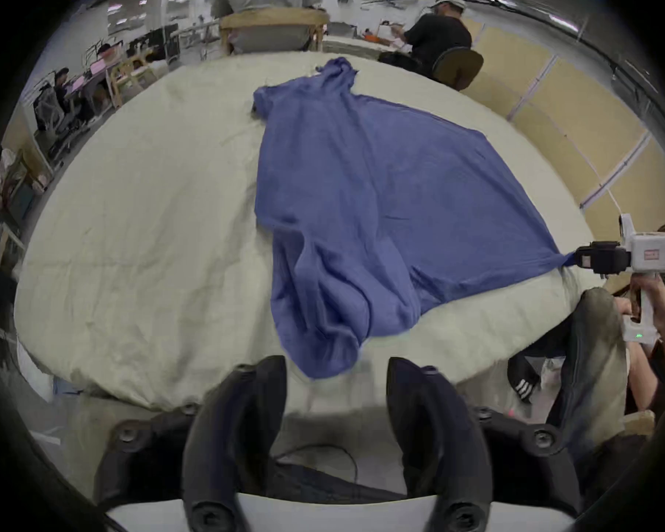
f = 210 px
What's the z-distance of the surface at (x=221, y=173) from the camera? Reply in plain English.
The depth is 186 mm.
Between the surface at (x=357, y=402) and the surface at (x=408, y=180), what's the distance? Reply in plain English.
It comes to 235 mm.
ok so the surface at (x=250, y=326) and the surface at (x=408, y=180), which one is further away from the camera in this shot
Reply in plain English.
The surface at (x=408, y=180) is the more distant one.
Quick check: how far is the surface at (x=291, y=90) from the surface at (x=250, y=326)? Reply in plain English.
Somewhere around 396 mm.
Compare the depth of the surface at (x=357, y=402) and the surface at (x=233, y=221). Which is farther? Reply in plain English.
I think the surface at (x=233, y=221).
